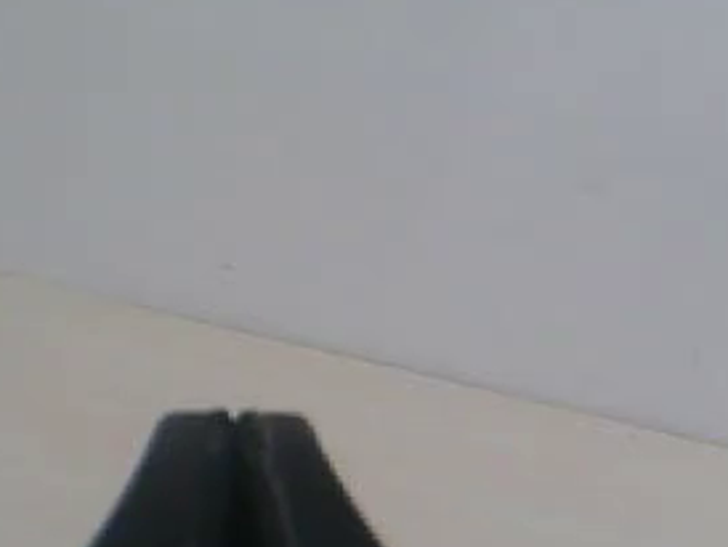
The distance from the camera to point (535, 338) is 71 centimetres.
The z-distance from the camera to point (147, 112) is 65 centimetres.
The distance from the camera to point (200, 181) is 67 centimetres.
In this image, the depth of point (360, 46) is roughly 64 centimetres.
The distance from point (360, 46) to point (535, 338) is 18 centimetres.
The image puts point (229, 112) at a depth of 65 centimetres.
